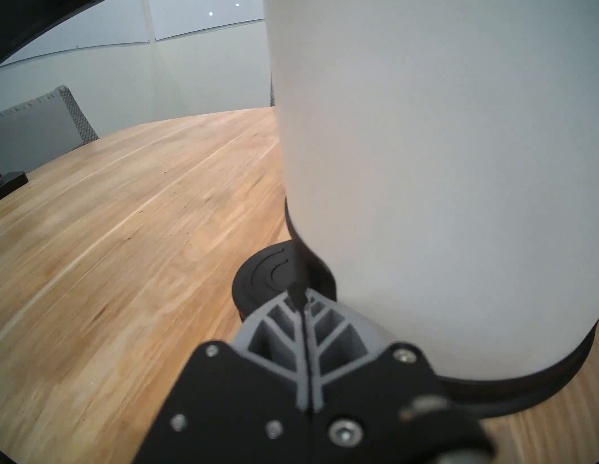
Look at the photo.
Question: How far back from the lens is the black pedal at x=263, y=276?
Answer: The black pedal at x=263, y=276 sits about 0.15 meters away.

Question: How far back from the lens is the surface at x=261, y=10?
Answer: The surface at x=261, y=10 sits about 2.10 meters away.

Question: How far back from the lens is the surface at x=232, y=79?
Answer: The surface at x=232, y=79 sits about 2.40 meters away.

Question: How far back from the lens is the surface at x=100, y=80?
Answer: The surface at x=100, y=80 sits about 1.90 meters away.

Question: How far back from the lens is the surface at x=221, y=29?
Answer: The surface at x=221, y=29 sits about 2.18 meters away.

